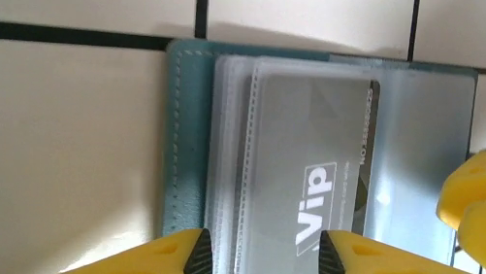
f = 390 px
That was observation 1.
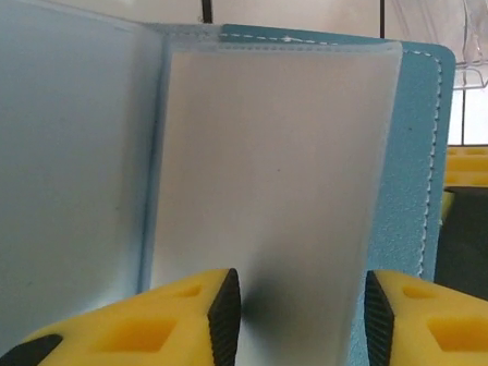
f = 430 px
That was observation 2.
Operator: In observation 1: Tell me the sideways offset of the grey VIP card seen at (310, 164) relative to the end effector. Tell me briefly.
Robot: 0.015 metres to the right, more or less.
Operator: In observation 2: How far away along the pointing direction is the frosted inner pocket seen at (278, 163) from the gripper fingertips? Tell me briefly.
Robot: 0.008 metres in the pointing direction.
